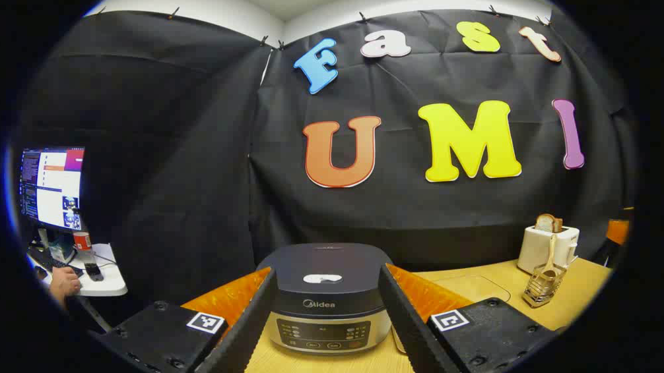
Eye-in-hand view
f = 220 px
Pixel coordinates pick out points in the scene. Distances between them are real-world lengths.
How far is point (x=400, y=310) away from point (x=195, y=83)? 107 cm
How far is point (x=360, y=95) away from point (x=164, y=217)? 96 cm
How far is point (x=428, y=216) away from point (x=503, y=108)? 50 cm
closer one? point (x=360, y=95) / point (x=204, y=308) Point (x=204, y=308)
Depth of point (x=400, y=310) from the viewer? 10 cm
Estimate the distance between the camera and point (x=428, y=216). 60 cm
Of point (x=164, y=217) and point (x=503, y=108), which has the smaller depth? Point (x=503, y=108)
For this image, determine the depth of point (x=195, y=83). 69 cm
